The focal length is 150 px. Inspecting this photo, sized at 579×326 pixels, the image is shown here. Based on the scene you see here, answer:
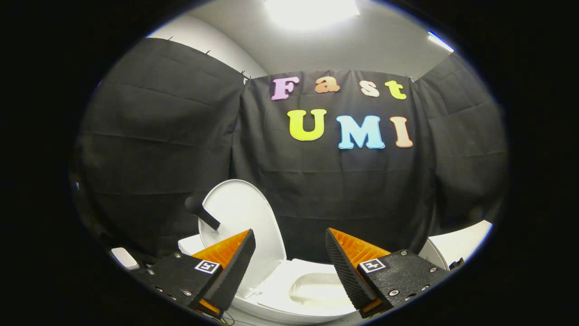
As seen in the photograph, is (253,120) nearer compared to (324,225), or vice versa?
(324,225)

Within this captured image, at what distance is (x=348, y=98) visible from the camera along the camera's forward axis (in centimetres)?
106.7

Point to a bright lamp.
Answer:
(312, 11)

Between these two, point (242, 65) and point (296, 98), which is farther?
point (242, 65)

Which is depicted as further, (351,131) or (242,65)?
(242,65)

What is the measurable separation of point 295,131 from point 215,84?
89.2 cm

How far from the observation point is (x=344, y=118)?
1065 millimetres

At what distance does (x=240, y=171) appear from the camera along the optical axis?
1.239m

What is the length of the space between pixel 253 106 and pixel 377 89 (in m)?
1.184

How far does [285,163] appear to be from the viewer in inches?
45.43

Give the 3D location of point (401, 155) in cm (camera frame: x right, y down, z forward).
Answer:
(82.3, -11.5, 92.6)

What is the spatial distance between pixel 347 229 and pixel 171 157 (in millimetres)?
1420

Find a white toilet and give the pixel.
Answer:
[280, 290]

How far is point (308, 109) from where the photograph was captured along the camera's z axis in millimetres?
1147

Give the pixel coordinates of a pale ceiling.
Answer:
[362, 45]

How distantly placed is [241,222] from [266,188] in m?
0.770

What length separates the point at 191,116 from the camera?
33.47 inches

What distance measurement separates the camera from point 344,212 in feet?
3.317

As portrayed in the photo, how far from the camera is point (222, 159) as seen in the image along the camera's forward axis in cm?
117.8

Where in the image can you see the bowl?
(316, 290)

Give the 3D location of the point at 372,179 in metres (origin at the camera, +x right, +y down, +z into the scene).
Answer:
(0.571, 0.092, 0.976)
